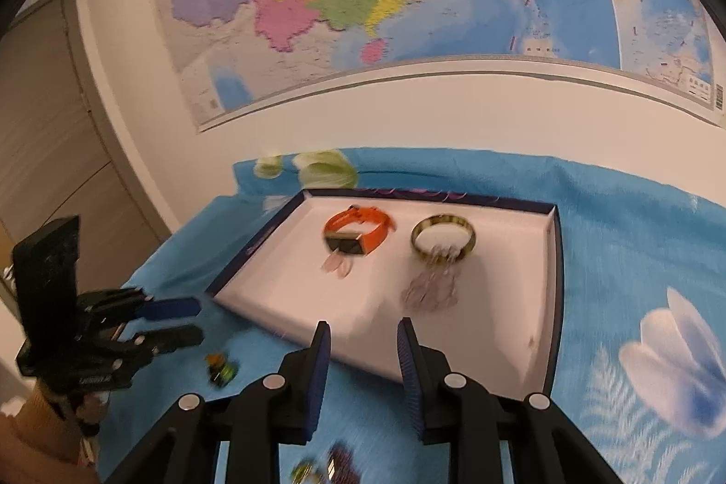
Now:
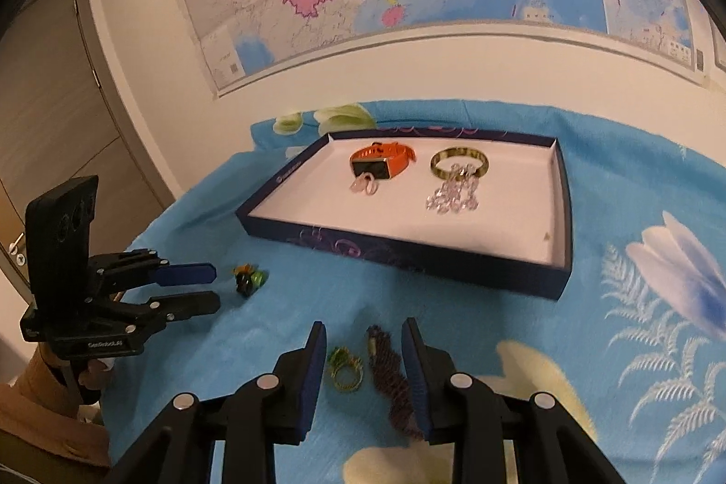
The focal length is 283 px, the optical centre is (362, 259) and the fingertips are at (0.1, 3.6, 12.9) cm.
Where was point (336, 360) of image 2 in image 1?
[300, 474]
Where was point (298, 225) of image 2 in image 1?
[267, 313]
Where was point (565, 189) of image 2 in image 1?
[559, 274]
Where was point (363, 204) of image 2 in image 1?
[335, 288]
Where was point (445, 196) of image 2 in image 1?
[423, 285]
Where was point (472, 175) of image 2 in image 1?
[455, 258]
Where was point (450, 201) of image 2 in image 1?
[429, 293]
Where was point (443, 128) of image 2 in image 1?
[427, 192]
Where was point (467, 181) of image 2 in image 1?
[449, 266]
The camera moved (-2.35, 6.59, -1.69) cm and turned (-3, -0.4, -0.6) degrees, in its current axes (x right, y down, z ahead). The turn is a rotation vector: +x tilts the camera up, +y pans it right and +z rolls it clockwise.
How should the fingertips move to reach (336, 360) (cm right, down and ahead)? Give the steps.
Same point in image 1: (300, 474)
Lens distortion: too large to triangulate
Estimated depth ≈ 16.0 cm
Right of the camera ≈ -1.6 cm
Down from the camera ≈ 6.0 cm
Offset = (right, down, depth) − fingertips = (-1.6, 6.0, 16.0) − (0.1, 3.6, 12.9) = (-1.7, 2.4, 3.1) cm
Between the fingers? no
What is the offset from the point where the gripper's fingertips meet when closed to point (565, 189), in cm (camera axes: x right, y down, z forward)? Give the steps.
Same point in image 1: (559, 274)
Lens distortion: too large to triangulate
Estimated depth ≈ 17.5 cm
Right of the camera ≈ 15.9 cm
Down from the camera ≈ -5.4 cm
Offset = (right, down, depth) − fingertips = (15.9, -5.4, 17.5) − (0.1, 3.6, 12.9) = (15.8, -9.0, 4.6) cm
Between the fingers? no
